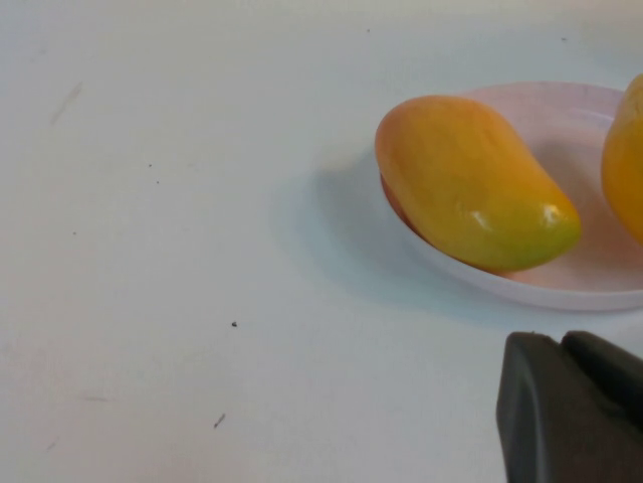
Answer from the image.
**Suppose a pointer is wrongly resting on the mango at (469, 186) instead of the fruit at (624, 141). To fix it, should it slide left or right in the picture?
A: left
B: right**
B

**Suppose the fruit at (624, 141) is pushed on its right side, camera view. Does it slide toward the mango?
A: yes
B: no**
A

